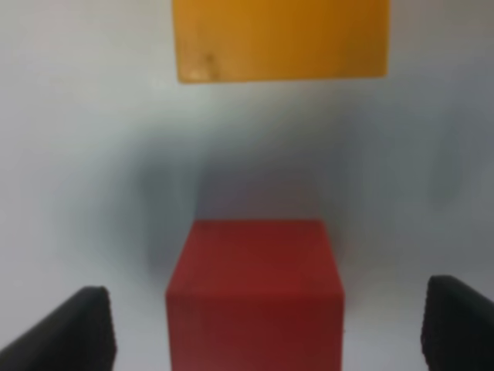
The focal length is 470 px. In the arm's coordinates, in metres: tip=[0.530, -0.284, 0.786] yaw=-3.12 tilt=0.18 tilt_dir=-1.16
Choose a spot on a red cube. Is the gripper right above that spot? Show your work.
Red cube: at (255, 294)
Going straight down, the gripper lands at: (258, 303)
Offset right in the picture ≈ -0.001 m
Offset up in the picture ≈ 0.013 m
Picture right, in the arm's axes = (cos(yaw), sin(yaw)) = (cos(-3.12), sin(-3.12)) = (-1.000, -0.022)
Picture up, in the arm's axes = (-sin(yaw), cos(yaw)) = (0.022, -1.000)
Move = offset right × picture right + offset up × picture up = -0.001 × (-1.000, -0.022) + 0.013 × (0.022, -1.000) = (0.001, -0.013) m
New position = tip + move = (0.530, -0.284) + (0.001, -0.013) = (0.531, -0.297) m
Length of the move = √(0.001² + (-0.013)²) = 0.013 m
Lined up (within 0.02 m)? 0.013 < 0.02, so yes
